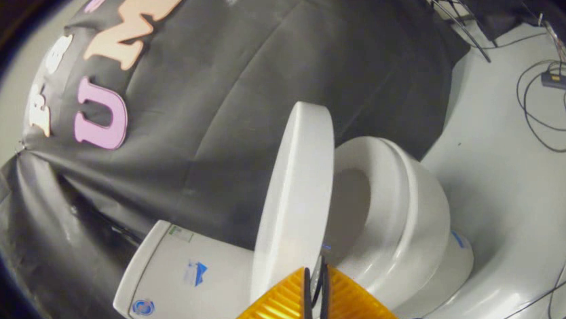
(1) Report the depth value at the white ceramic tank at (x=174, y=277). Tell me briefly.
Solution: Approximately 37.6 centimeters.
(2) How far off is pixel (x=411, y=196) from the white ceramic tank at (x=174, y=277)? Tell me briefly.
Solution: Estimated: 48.3 centimeters.
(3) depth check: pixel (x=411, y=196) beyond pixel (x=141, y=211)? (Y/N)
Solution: N.
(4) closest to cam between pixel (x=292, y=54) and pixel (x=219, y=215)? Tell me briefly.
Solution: Pixel (x=292, y=54), it seems.
